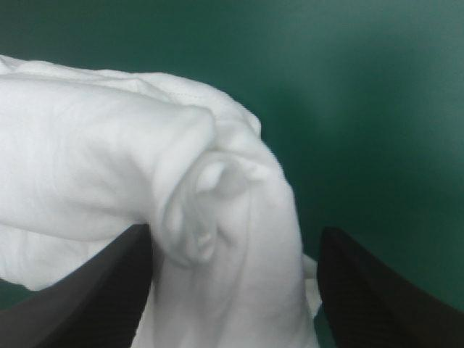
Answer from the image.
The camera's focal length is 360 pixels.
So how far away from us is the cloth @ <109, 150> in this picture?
The cloth @ <109, 150> sits about 0.111 metres away.

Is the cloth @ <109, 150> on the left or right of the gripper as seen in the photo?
I'd say left.

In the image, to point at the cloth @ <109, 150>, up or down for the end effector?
It's up.

